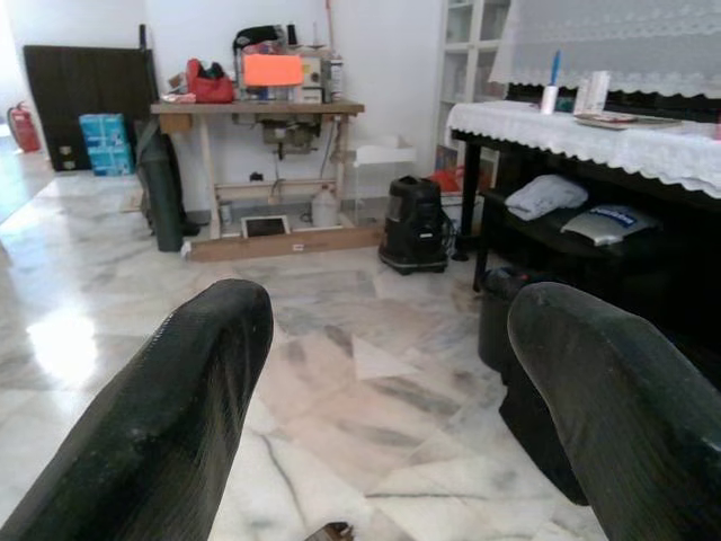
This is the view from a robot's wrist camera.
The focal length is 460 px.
Operator: Compute the depth of the surface at 473,386 in camera coordinates.
A) 1348 mm B) 843 mm
Robot: A) 1348 mm
Operator: Length of the straight line joining the surface at 248,325 and the surface at 473,386?
A) 1354 mm B) 394 mm C) 730 mm
Robot: A) 1354 mm
Operator: Need the closer of the surface at 248,325 and the surface at 665,191 to the camera.
A) the surface at 248,325 B) the surface at 665,191
Robot: A) the surface at 248,325
Operator: Please estimate how far the surface at 665,191 lies from the surface at 407,435.
A) 933 mm B) 1972 mm
Robot: A) 933 mm
